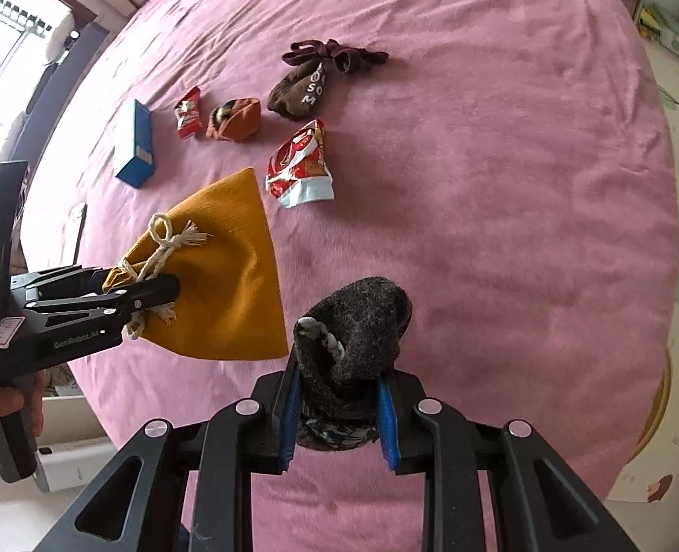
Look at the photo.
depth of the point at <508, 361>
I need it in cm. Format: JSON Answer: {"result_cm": 18.2}
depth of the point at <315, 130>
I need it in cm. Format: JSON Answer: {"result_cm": 23.9}
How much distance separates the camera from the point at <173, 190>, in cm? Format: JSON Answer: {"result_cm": 32.4}
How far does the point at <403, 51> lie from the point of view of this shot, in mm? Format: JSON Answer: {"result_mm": 248}
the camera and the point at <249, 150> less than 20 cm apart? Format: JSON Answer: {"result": false}
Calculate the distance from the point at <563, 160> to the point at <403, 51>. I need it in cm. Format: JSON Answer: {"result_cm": 19.3}
